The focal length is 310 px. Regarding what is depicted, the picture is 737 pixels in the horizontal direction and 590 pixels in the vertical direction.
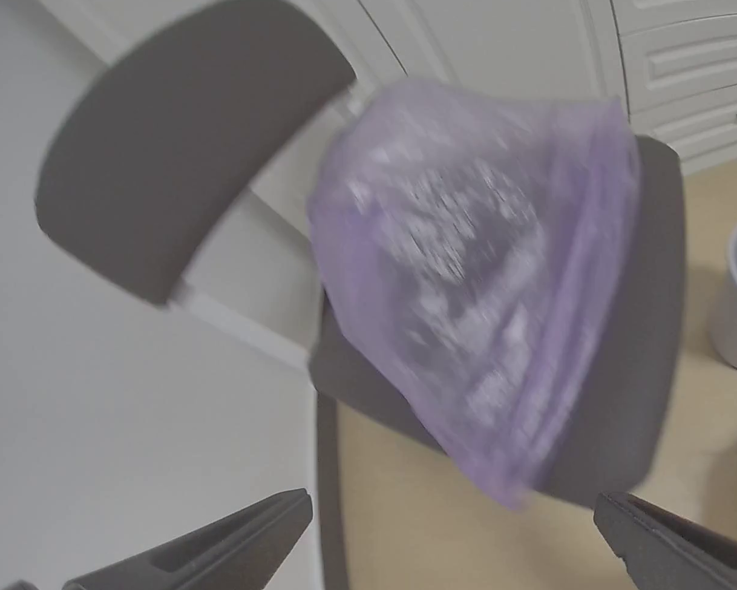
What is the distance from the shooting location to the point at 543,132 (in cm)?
23.8

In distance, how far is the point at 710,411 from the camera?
0.321m

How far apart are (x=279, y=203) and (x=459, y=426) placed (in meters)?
0.667

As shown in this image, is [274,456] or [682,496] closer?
[682,496]

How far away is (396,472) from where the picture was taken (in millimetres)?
690

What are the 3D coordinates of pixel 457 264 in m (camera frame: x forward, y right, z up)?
(0.189, 0.054, 0.020)

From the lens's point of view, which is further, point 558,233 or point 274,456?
point 274,456

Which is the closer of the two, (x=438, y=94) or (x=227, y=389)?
(x=438, y=94)

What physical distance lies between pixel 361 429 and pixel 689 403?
2.601 ft

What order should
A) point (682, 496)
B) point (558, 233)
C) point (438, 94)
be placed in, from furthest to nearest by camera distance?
point (682, 496) > point (438, 94) > point (558, 233)

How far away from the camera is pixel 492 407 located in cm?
16.9

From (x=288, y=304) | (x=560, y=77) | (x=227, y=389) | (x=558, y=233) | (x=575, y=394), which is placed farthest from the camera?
(x=288, y=304)

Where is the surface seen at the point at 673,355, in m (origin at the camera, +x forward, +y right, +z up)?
(0.146, 0.205, -0.035)

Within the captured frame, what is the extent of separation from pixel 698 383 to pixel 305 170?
90.3cm

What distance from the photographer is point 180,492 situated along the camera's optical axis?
1.607 feet

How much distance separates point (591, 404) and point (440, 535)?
0.584m

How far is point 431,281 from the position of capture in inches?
7.46

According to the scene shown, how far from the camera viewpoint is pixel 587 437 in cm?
15.0

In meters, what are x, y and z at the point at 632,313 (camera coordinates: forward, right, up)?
(0.172, 0.184, -0.008)

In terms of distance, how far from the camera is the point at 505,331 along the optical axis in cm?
17.4

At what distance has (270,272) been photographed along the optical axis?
93.6 centimetres

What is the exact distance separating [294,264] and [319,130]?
0.509m

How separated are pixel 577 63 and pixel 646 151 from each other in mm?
367
